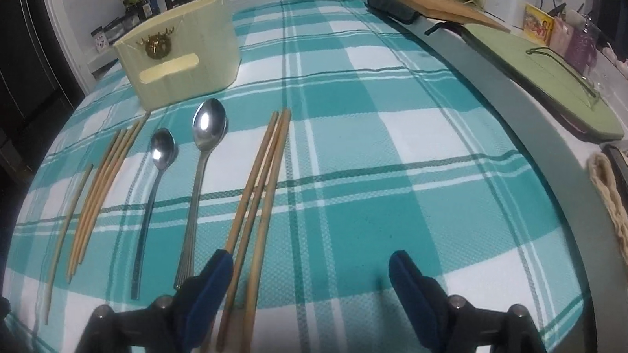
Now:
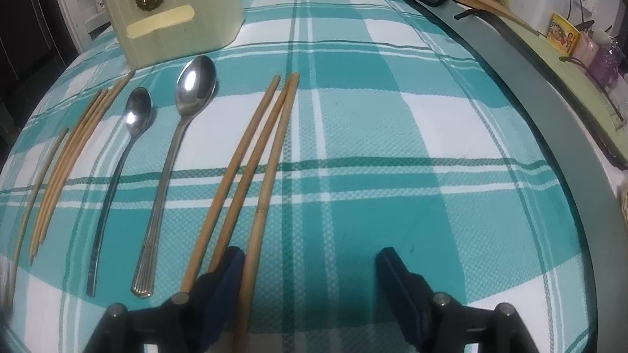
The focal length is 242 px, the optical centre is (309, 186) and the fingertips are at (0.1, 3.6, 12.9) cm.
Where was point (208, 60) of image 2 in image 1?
[216, 102]
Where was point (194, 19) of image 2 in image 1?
[199, 65]
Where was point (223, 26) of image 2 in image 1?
[224, 70]
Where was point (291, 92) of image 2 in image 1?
[288, 124]
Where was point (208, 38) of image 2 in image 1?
[212, 81]
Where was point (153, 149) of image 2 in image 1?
[181, 179]
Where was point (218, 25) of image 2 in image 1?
[220, 69]
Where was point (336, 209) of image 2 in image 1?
[330, 211]
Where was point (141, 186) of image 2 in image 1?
[174, 208]
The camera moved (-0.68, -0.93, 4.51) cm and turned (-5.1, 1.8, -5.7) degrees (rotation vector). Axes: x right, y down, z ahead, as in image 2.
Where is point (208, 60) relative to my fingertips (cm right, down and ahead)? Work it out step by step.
In image 1: (216, 102)
Lens distortion: too large to triangulate
Depth by eye: about 18.3 cm
Right of the camera: about -9.2 cm
Down from the camera: about -11.3 cm
Offset = (right, down, depth) - fingertips = (-9.2, -11.3, 18.3) - (0.1, 3.6, 12.9) = (-9.3, -14.9, 5.4) cm
Would closing now pinch that exact spot? no
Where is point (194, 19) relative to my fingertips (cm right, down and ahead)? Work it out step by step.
In image 1: (199, 65)
Lens distortion: too large to triangulate
Depth by eye: about 19.5 cm
Right of the camera: about -12.5 cm
Down from the camera: about -18.2 cm
Offset = (right, down, depth) - fingertips = (-12.5, -18.2, 19.5) - (0.1, 3.6, 12.9) = (-12.6, -21.8, 6.6) cm
Would closing now pinch that exact spot? no
